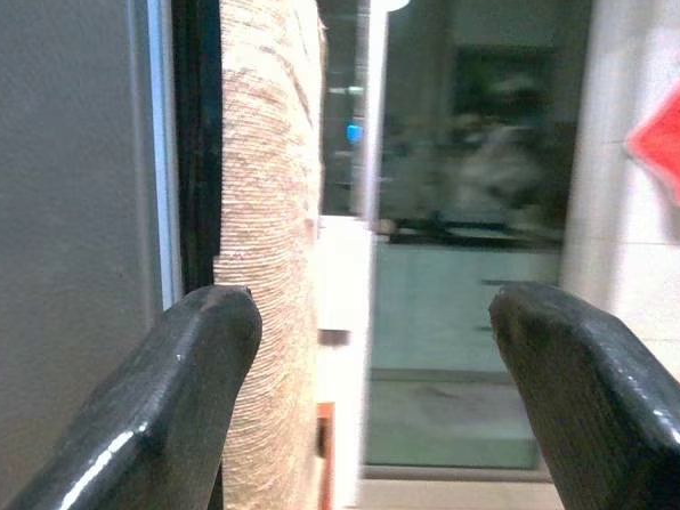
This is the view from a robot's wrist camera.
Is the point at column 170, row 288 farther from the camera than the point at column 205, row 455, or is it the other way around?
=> The point at column 170, row 288.
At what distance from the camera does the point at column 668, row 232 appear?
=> 105.0 cm.
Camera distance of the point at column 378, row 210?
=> Around 111.1 cm.
